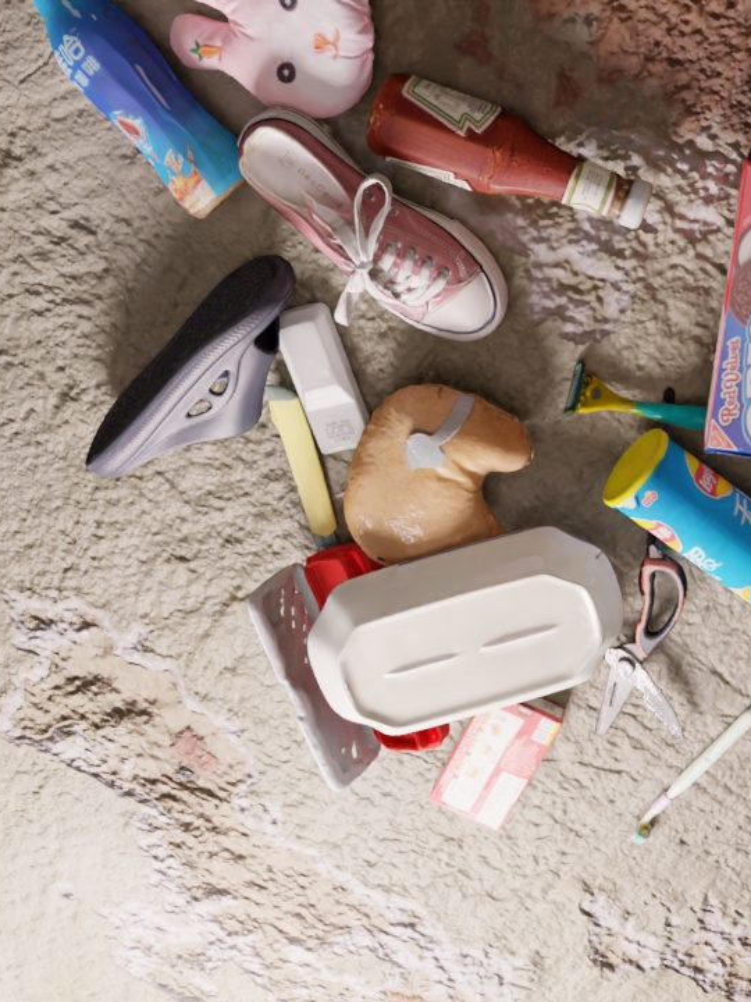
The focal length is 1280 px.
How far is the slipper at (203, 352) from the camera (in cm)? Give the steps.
Opposite edges: (290, 262), (101, 476)
Physical size across the view ≈ 23.1 cm
Apparent size = √((290 - 101)² + (476 - 262)²) = 286 px
Depth = focal length · physical size / apparent size = 1280 · 23.1 / 286 = 103.4 cm
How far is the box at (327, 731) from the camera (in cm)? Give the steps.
Opposite edges: (316, 552), (405, 751)
Physical size across the view ≈ 19.0 cm
Apparent size = √((405 - 316)² + (751 - 552)²) = 218 px
Depth = focal length · physical size / apparent size = 1280 · 19.0 / 218 = 111.6 cm
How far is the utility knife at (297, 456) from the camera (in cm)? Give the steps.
Opposite edges: (275, 384), (332, 545)
Physical size across the view ≈ 14.6 cm
Apparent size = √((332 - 275)² + (545 - 384)²) = 171 px
Depth = focal length · physical size / apparent size = 1280 · 14.6 / 171 = 109.3 cm
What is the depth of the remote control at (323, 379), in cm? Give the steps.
Opposite edges: (296, 307), (348, 451)
Physical size across the view ≈ 12.5 cm
Apparent size = √((348 - 296)² + (451 - 307)²) = 153 px
Depth = focal length · physical size / apparent size = 1280 · 12.5 / 153 = 104.6 cm
